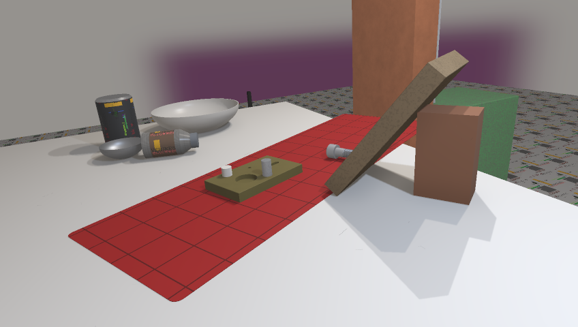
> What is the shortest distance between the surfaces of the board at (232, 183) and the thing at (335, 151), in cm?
6.9 centimeters
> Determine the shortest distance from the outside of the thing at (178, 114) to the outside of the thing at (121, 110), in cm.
3.9 centimeters
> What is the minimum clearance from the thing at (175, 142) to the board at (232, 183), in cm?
15.8 centimeters
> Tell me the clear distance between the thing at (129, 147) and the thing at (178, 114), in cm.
7.6 centimeters
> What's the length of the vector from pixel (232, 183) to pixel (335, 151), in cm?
20.0 centimeters
